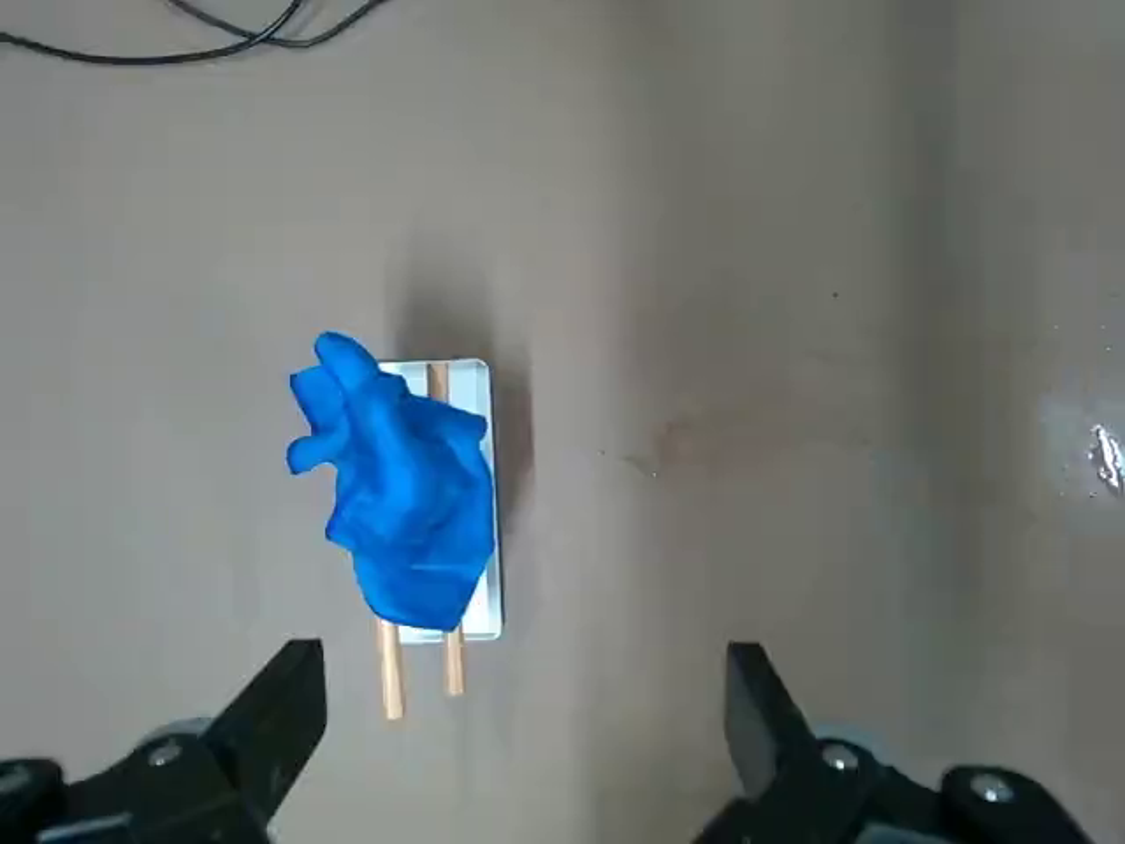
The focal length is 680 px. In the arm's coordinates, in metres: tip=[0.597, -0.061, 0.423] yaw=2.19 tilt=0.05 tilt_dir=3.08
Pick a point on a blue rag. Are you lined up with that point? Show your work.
Blue rag: at (399, 484)
Where the gripper would land: (547, 449)
Error right in the image ≈ -0.084 m
Error up in the image ≈ 0.001 m
Image right, in the arm's axes = (cos(yaw), sin(yaw)) = (cos(2.19), sin(2.19)) = (-0.580, 0.814)
Image up, in the arm's axes = (-sin(yaw), cos(yaw)) = (-0.814, -0.580)
Move = error right × image right + error up × image up = -0.084 × (-0.580, 0.814) + 0.001 × (-0.814, -0.580) = (0.048, -0.069) m
Target = tip + move = (0.597, -0.061) + (0.048, -0.069) = (0.645, -0.130) m
Distance to move = √(0.048² + (-0.069)²) = 0.084 m
Lined up (within 0.02 m)? 0.084 ≥ 0.02, so no
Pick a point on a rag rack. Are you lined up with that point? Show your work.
Rag rack: at (456, 665)
Where the gripper would land: (547, 449)
Error right in the image ≈ -0.075 m
Error up in the image ≈ -0.169 m
Image right, in the arm's axes = (cos(yaw), sin(yaw)) = (cos(2.19), sin(2.19)) = (-0.580, 0.814)
Image up, in the arm's axes = (-sin(yaw), cos(yaw)) = (-0.814, -0.580)
Move = error right × image right + error up × image up = -0.075 × (-0.580, 0.814) + (-0.169) × (-0.814, -0.580) = (0.181, 0.037) m
Target = tip + move = (0.597, -0.061) + (0.181, 0.037) = (0.778, -0.024) m
Distance to move = √(0.181² + 0.037²) = 0.185 m
Lined up (within 0.02 m)? 0.185 ≥ 0.02, so no
